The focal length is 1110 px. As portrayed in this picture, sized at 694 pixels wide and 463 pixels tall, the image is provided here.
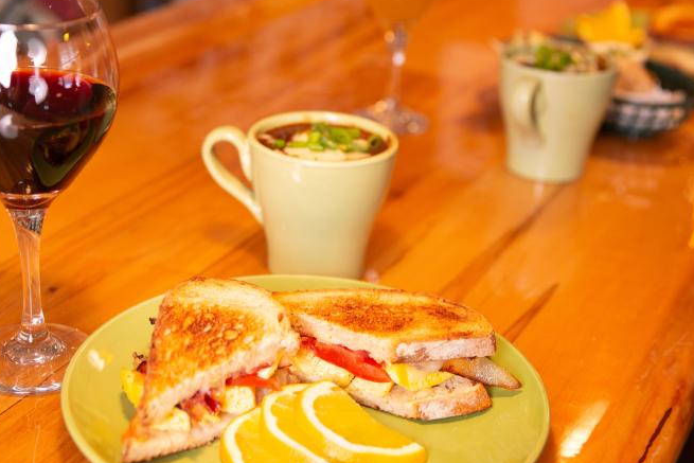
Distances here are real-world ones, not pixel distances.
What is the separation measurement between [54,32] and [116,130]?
54 centimetres

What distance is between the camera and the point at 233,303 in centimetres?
82

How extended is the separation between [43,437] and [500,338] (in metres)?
0.36

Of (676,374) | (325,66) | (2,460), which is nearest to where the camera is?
(2,460)

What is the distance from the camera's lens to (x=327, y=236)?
101 centimetres

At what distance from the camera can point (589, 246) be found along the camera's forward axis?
1.18 meters

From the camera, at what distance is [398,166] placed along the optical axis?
4.37 feet

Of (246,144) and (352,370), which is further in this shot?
(246,144)

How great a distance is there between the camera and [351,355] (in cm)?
82

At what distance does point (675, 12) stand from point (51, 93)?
1.22 m

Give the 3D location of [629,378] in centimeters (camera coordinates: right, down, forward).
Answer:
(24, 13, 94)

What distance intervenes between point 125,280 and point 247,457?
34 centimetres

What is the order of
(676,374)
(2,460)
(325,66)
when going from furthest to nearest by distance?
(325,66) → (676,374) → (2,460)

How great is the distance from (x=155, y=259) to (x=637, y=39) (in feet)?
2.53

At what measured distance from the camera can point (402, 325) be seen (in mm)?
829

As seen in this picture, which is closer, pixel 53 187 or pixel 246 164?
pixel 53 187

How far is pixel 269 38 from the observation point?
1684 millimetres

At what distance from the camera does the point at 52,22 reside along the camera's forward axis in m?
0.82

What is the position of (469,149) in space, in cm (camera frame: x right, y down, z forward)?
(15, -10, 139)

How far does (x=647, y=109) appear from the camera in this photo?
140cm

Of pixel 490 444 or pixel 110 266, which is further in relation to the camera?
pixel 110 266

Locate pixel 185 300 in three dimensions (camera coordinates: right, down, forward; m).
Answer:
(-0.12, 0.05, 0.82)

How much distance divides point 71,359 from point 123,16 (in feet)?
13.0
